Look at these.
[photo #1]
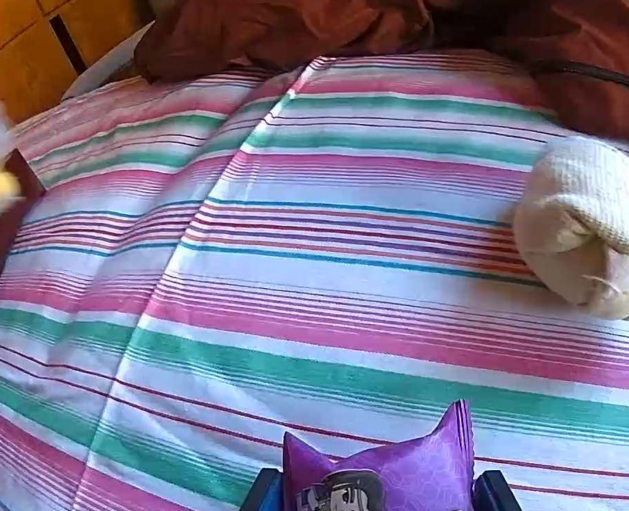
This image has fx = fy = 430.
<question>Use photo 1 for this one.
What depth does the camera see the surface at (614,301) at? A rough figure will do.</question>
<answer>111mm</answer>
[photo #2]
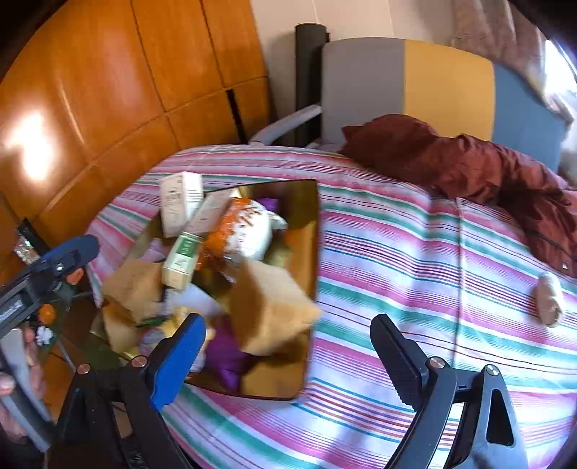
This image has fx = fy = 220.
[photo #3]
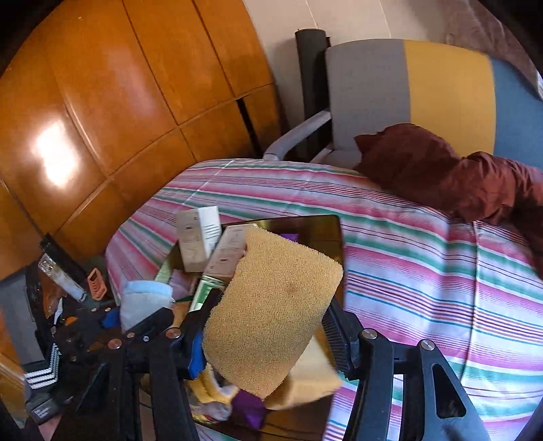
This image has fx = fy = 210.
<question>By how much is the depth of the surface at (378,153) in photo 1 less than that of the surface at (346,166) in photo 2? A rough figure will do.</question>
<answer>179mm</answer>
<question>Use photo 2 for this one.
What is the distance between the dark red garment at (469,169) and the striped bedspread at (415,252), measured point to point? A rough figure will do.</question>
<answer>172mm</answer>
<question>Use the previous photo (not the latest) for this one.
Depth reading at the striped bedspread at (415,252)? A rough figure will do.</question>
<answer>252mm</answer>
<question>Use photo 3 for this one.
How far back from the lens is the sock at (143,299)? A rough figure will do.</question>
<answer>160mm</answer>
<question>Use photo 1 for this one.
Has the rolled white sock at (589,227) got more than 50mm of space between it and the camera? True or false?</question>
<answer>true</answer>
